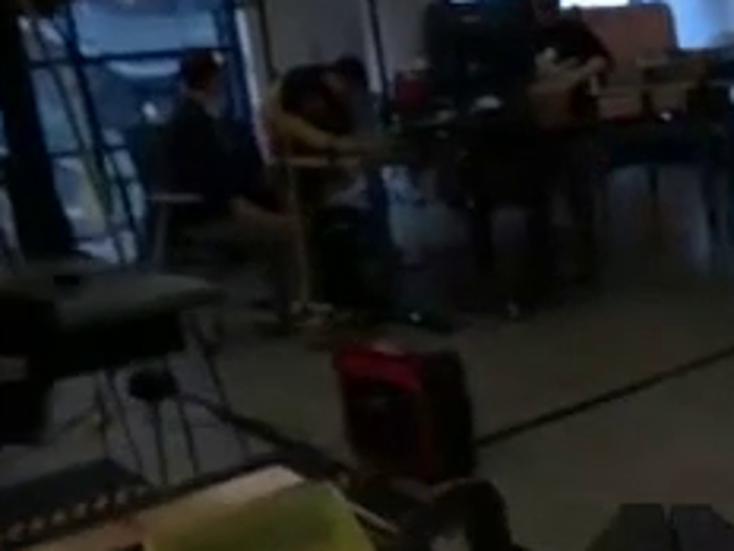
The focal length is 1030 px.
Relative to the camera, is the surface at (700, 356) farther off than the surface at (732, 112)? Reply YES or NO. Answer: NO
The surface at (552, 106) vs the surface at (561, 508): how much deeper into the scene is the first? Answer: Approximately 1.97 m.
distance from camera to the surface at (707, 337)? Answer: Estimated at 4.02 m.
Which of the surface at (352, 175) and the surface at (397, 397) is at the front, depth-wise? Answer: That's the surface at (397, 397).
